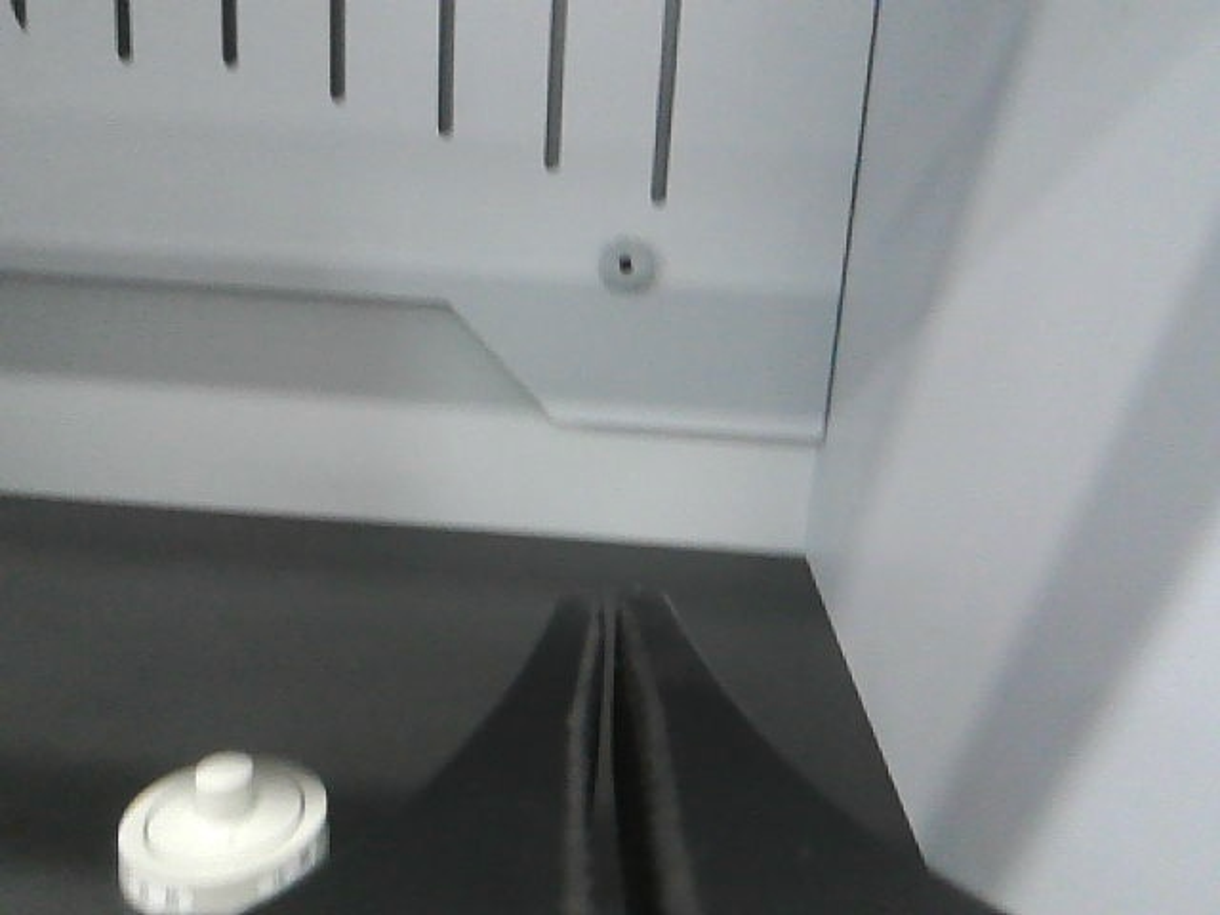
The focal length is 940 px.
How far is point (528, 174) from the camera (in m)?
0.842
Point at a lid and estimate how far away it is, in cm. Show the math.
Position in the image: (222, 832)
Edge pixels: (119, 833), (328, 833)
Span in the image = 328 - 119 = 209 px
Actual span ~ 8.3 cm
Depth = focal length * actual span / span in the image = 940 * 8.3 / 209 = 37.3 cm
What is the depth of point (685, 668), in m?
0.096
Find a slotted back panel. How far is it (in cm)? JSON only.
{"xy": [384, 191], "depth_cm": 85.8}
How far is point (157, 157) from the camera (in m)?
0.869
